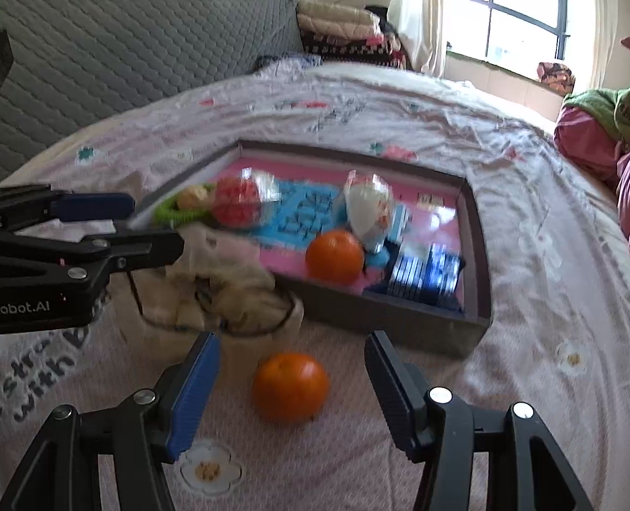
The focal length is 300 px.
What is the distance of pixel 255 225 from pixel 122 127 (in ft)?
1.70

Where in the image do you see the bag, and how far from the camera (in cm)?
(239,290), 16.2 cm

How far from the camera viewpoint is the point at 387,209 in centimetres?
22.6

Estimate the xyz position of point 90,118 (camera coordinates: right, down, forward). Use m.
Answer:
(-0.589, -0.373, 0.567)

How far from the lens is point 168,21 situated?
2.245ft

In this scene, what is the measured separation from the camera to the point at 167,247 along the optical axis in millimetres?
135

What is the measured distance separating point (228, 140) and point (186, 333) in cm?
37.4

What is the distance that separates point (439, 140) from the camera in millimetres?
492

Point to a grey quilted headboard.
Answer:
[103,42]

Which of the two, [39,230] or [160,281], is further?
[39,230]

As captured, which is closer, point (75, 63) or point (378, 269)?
point (378, 269)

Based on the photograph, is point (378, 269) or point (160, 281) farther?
point (378, 269)

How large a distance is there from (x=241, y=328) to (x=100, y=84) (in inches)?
33.45

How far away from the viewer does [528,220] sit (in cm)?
30.7

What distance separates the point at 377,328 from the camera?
178mm

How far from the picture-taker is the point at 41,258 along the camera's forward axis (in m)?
0.08

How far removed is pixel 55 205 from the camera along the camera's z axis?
12.7 centimetres

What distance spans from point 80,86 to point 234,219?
733 mm

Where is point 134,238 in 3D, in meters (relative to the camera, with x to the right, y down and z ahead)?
(-0.082, -0.008, 0.119)
